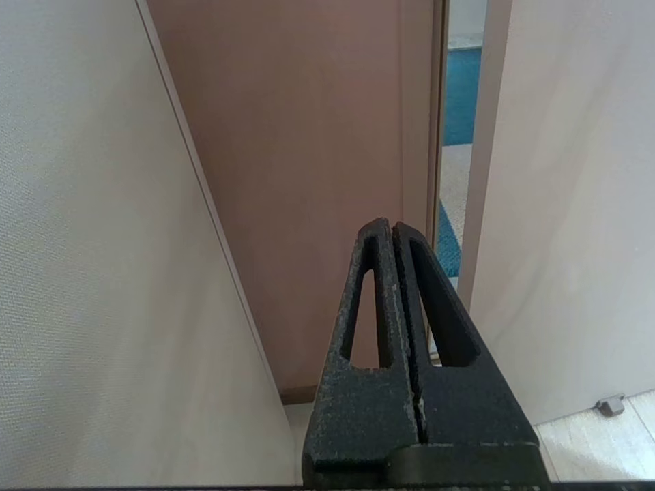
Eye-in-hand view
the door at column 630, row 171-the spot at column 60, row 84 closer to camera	The spot at column 60, row 84
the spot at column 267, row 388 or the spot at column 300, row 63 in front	The spot at column 300, row 63
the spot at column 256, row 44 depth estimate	0.508 meters
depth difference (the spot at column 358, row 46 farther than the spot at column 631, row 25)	0.155 meters
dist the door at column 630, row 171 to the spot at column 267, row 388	0.601 meters
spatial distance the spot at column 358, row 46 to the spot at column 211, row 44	0.166 meters
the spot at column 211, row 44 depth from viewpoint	0.505 meters
